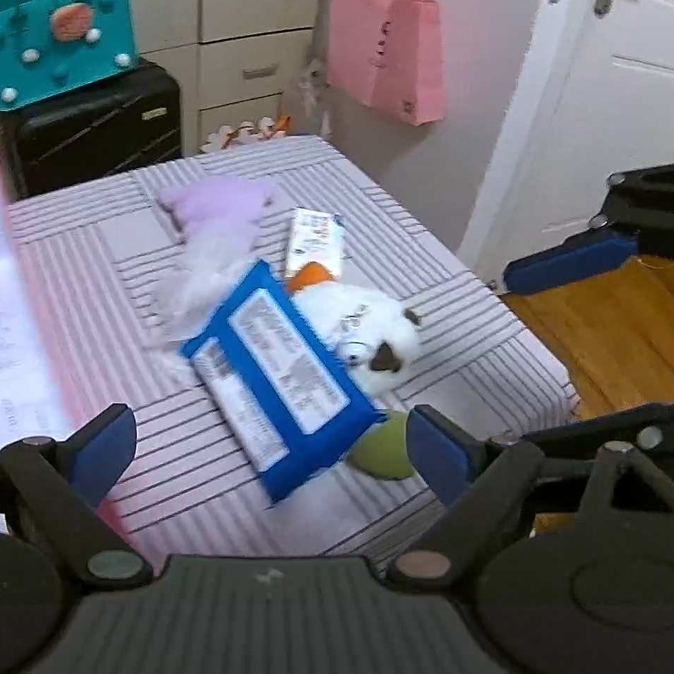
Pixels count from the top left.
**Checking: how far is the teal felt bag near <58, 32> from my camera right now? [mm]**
About 774 mm

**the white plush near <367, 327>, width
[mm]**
About 75 mm

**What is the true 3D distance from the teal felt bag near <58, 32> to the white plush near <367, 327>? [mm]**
About 780 mm

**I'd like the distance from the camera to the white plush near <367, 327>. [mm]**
About 302 mm

